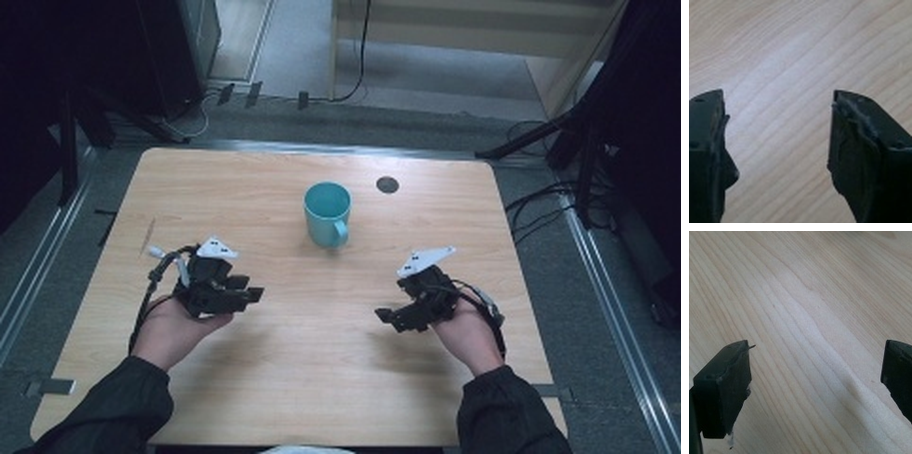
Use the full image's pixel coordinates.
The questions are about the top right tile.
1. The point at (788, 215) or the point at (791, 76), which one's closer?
point at (788, 215)
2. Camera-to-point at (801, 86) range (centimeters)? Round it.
20
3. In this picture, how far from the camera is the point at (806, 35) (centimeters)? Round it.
21
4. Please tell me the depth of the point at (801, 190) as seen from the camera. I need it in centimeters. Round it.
18
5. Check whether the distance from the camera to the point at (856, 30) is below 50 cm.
Yes.
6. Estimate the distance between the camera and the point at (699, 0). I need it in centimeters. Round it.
20
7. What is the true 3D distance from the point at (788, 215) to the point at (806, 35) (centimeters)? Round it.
10
